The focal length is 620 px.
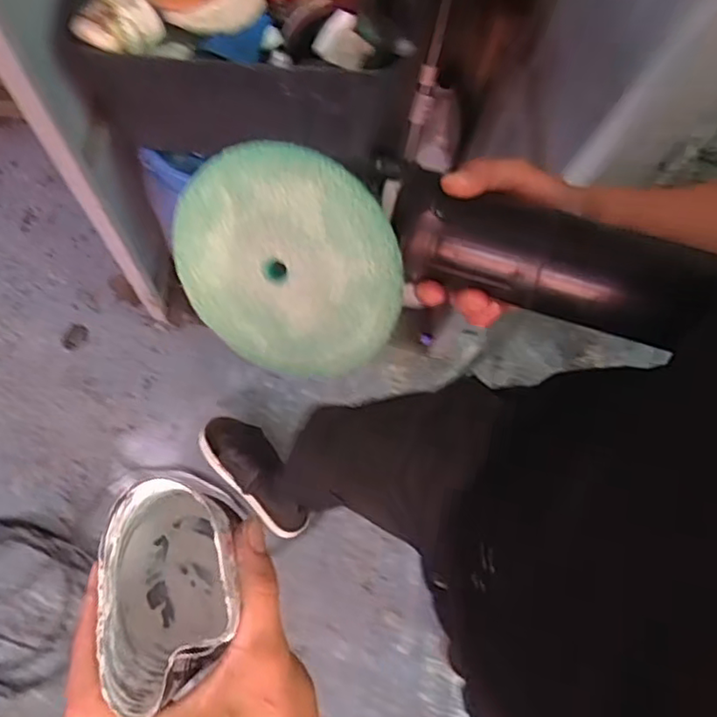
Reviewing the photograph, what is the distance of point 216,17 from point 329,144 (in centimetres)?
22.2

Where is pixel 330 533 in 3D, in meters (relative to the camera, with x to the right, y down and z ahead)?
(-0.066, 0.331, 1.289)

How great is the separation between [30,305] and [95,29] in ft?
2.733

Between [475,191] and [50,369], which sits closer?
[475,191]

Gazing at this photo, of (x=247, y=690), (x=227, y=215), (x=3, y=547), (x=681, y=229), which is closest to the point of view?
(x=247, y=690)

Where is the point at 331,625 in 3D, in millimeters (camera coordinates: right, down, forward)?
(-60, 475, 1231)

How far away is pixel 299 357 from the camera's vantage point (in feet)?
1.246

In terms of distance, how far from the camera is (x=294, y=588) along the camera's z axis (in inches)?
48.72

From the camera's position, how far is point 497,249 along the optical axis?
1.295 ft

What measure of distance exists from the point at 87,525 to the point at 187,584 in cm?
97.3

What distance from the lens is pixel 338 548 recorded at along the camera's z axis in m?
1.287

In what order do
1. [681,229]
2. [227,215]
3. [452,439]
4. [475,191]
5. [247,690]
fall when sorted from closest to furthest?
[247,690]
[227,215]
[475,191]
[681,229]
[452,439]

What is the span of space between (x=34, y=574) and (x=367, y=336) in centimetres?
112.4

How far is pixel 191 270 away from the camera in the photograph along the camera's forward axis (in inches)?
14.54

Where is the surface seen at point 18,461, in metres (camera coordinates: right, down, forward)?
(-0.697, 0.205, 1.235)

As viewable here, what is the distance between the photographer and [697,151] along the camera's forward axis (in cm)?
142.6

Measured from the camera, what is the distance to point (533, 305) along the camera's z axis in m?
0.405

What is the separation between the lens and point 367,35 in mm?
738

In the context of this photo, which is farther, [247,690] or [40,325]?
[40,325]

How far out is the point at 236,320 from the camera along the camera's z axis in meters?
0.378

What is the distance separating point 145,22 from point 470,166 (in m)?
0.515

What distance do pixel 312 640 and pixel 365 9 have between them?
106.4 cm
